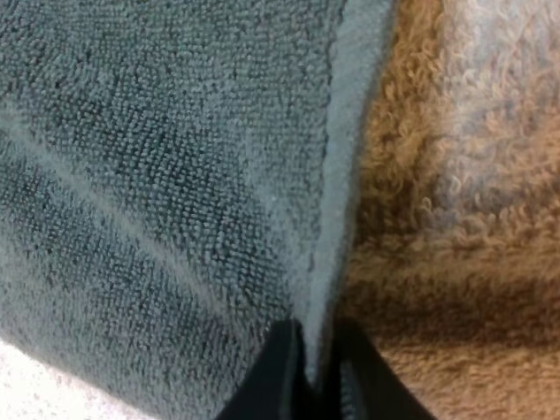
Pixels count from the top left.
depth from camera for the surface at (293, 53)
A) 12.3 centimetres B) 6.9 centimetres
A
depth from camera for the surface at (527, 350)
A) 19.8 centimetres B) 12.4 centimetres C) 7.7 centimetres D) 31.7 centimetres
B
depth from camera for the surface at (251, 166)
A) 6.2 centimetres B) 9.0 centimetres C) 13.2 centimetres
C
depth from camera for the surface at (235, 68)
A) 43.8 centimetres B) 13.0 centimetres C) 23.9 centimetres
B
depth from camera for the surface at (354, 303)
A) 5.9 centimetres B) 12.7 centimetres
B
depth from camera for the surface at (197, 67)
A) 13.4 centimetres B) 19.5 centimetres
A
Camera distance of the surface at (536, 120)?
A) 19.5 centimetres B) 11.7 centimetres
B
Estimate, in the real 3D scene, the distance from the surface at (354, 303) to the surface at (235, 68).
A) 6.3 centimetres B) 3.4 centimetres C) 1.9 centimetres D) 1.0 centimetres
A
